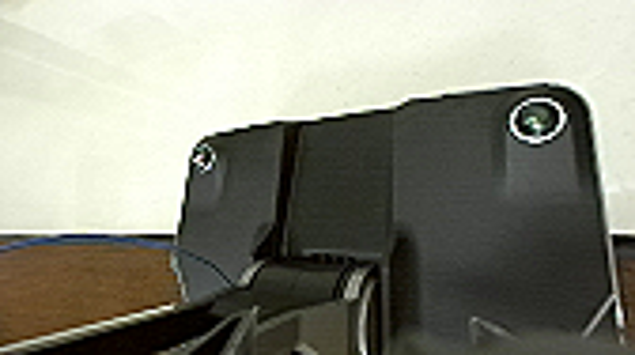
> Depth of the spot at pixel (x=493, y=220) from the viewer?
411mm
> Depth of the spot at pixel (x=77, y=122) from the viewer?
1442mm
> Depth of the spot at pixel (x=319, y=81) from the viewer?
890mm
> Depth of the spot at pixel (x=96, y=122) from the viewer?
1373mm
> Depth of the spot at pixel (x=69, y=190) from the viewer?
1384mm
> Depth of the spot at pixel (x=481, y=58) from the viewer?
717mm
